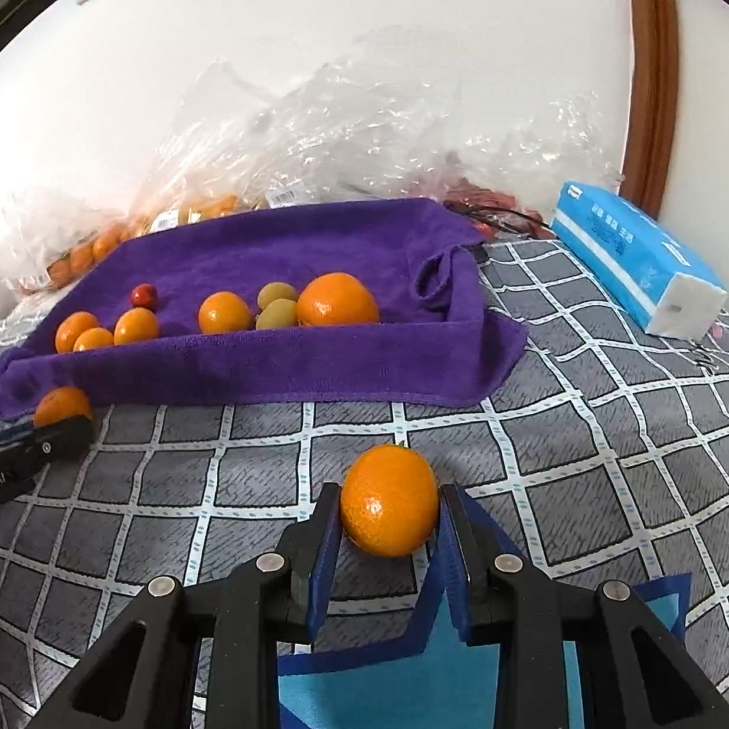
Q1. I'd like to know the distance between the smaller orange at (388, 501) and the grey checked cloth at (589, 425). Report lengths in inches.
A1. 4.0 inches

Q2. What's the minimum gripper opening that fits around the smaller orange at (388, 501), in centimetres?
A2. 3.0 centimetres

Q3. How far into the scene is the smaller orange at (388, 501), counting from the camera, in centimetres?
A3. 10.2 centimetres

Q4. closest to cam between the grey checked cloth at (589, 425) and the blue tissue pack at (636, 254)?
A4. the grey checked cloth

